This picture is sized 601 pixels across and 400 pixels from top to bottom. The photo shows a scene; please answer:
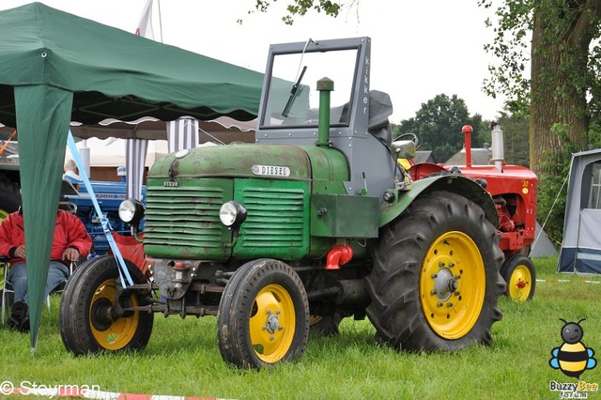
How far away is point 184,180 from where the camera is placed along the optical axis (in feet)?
19.1

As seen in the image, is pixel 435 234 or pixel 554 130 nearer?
pixel 435 234

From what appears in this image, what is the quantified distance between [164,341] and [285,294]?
5.70ft

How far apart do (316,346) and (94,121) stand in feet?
15.3

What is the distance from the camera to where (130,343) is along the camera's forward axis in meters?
6.38

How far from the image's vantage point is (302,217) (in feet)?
19.7

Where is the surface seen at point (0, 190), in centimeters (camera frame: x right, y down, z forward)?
(-307, -10, 941)

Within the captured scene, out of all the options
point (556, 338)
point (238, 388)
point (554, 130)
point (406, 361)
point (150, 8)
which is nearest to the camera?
point (238, 388)

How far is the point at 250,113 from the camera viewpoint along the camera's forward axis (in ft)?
30.5

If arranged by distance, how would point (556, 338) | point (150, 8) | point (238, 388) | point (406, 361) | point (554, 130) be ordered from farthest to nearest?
point (554, 130), point (150, 8), point (556, 338), point (406, 361), point (238, 388)

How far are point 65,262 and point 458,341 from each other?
3621 mm

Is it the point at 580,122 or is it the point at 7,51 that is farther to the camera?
the point at 580,122

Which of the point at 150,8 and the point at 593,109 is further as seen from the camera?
the point at 593,109

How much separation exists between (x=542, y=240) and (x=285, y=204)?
11.5m

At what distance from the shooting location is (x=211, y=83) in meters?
8.87

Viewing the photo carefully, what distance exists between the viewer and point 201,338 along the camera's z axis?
710 centimetres

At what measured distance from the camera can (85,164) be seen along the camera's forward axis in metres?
14.3

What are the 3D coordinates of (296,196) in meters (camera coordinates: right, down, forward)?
(-0.03, -0.02, 5.97)

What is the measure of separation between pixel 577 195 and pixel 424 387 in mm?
9812

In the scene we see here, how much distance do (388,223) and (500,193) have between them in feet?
16.1

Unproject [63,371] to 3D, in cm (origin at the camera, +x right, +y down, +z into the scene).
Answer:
(-144, 104, 560)

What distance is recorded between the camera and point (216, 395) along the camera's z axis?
190 inches

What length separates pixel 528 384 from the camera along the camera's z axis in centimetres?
518
